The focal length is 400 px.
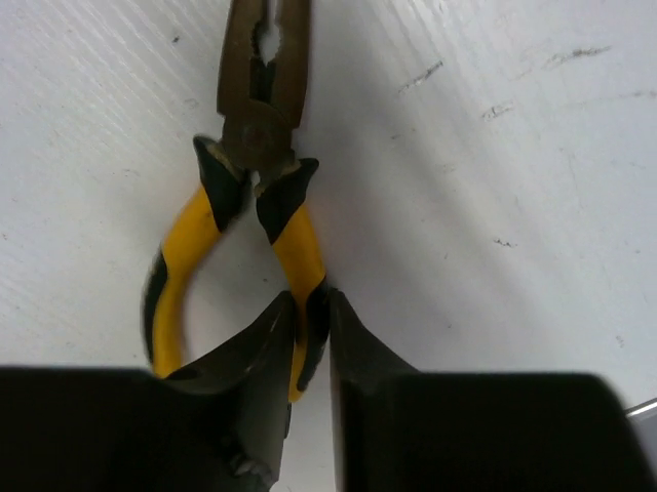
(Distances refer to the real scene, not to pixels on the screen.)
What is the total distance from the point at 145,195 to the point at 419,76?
0.09m

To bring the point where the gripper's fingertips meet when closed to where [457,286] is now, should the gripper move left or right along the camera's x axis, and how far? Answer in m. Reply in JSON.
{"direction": "right", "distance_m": 0.054}

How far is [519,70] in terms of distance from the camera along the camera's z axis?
4.28 inches

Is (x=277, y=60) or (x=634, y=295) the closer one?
(x=277, y=60)

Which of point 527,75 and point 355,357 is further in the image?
point 527,75

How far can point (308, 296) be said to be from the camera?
0.434 ft

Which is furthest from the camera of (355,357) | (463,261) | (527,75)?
(463,261)

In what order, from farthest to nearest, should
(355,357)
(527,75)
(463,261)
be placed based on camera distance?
(463,261) > (527,75) > (355,357)

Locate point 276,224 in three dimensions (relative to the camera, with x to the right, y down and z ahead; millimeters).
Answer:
(-15, -8, 120)

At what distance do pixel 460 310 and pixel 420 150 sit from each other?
0.224 ft

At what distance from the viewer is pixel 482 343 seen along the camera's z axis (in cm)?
16.7

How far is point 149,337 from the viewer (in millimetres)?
148

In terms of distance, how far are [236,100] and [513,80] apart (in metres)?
0.08

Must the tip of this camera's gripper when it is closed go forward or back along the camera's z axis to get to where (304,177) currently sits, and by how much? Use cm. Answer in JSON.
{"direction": "back", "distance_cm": 3.2}

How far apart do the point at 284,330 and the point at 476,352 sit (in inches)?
3.89

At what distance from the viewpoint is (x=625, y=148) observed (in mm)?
122

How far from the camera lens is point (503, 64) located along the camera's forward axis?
0.354ft

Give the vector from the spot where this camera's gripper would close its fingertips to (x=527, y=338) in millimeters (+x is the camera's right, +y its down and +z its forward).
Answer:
(89, 19, 17)

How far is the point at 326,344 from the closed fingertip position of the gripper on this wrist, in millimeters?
23

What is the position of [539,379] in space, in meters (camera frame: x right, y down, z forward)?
(0.018, 0.011, 0.034)

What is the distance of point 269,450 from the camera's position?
8.3 cm

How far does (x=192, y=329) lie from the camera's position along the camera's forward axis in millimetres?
157

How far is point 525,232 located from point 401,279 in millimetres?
45

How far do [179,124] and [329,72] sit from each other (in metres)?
0.04

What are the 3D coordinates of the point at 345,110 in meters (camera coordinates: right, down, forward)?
(0.005, -0.040, 0.113)

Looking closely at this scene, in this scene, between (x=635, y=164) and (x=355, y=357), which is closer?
(x=355, y=357)

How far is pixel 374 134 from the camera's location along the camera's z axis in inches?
4.63
